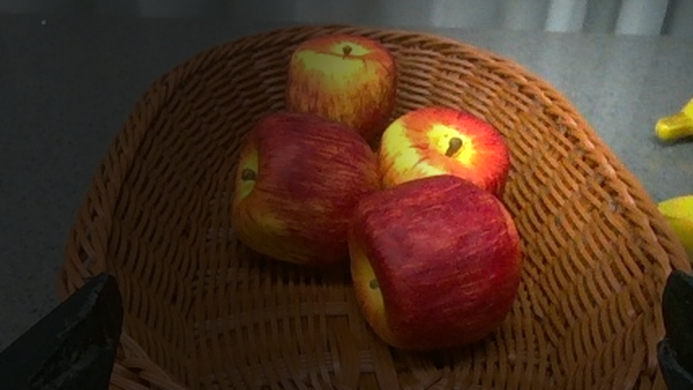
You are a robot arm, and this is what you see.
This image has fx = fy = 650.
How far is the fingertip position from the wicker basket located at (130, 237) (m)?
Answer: 0.193
